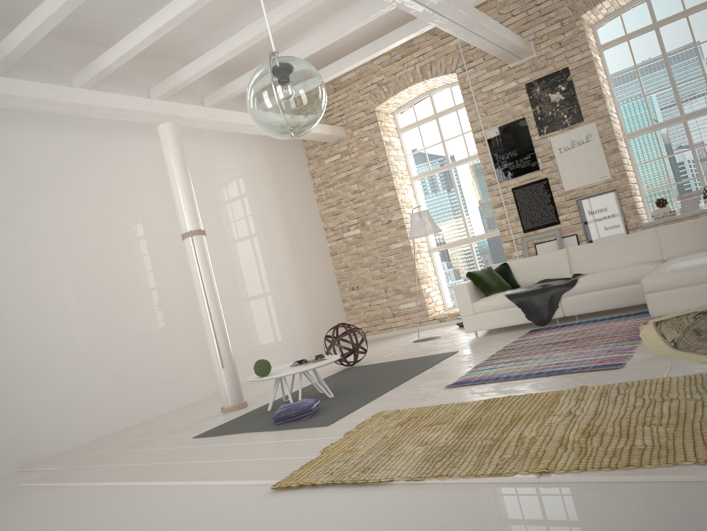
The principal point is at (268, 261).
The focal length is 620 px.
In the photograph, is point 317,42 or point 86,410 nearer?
point 86,410

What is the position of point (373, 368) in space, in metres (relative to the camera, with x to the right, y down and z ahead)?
(1.17, 1.18, 6.90)

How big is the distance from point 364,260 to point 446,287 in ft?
4.78

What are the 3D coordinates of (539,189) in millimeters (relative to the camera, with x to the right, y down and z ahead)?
(3842, -1037, 8730)

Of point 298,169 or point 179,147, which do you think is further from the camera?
point 298,169

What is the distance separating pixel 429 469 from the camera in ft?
9.66

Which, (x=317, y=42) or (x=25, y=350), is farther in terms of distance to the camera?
(x=317, y=42)

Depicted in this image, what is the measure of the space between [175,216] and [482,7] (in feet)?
17.8

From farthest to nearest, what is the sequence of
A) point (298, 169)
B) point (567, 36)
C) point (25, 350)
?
point (298, 169) > point (567, 36) > point (25, 350)

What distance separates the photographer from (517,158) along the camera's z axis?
8875mm

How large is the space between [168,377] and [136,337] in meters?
0.66

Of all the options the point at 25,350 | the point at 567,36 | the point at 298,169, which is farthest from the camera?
the point at 298,169

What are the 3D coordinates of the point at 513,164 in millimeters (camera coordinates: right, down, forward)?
(3546, -1420, 8920)

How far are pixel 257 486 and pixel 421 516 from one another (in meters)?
1.23

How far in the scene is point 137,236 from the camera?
7790 mm

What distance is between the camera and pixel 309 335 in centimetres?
1003

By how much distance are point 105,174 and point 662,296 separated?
6045mm

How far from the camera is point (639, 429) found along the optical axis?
2786 millimetres

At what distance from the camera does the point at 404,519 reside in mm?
2492

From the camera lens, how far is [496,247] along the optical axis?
9.89 meters

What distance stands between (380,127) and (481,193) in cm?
196

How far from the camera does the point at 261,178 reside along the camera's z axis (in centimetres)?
1003

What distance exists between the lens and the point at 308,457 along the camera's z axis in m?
3.76
